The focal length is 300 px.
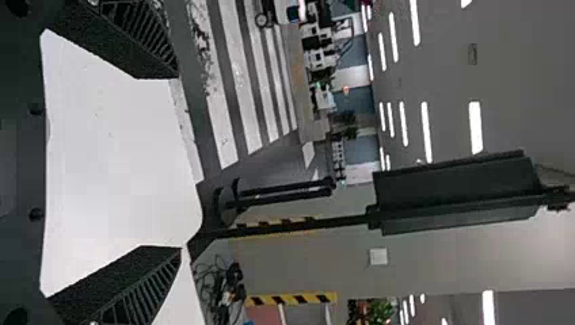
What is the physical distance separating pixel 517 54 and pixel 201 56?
282.8cm

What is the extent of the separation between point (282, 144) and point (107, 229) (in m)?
4.49

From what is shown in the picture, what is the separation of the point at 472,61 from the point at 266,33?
300.2 centimetres

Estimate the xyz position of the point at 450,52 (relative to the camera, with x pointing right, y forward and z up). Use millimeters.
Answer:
(2295, 4227, 1582)

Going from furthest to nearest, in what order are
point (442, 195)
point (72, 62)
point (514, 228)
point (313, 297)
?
1. point (313, 297)
2. point (514, 228)
3. point (442, 195)
4. point (72, 62)

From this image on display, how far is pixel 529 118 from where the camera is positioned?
2.64 meters

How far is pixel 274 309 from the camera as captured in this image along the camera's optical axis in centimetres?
317.9

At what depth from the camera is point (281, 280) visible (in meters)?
2.40

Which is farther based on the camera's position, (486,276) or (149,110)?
(486,276)

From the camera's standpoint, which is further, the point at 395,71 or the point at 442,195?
the point at 395,71

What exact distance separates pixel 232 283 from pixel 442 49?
4.50m

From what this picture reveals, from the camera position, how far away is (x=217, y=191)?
234.5cm

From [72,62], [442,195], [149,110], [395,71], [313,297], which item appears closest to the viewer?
[72,62]

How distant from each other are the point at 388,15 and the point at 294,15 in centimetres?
512.1

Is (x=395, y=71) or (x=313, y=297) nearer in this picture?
(x=313, y=297)

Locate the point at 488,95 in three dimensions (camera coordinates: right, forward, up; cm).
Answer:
(222.5, 330.4, 74.6)

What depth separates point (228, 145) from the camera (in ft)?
8.78

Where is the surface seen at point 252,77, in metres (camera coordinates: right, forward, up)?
(-0.490, 3.682, 1.045)

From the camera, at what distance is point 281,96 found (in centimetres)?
517.1

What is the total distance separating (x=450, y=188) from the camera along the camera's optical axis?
1.41m

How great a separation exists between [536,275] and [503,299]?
7.990 ft

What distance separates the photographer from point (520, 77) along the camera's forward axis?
8.854 feet

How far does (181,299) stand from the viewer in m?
0.57
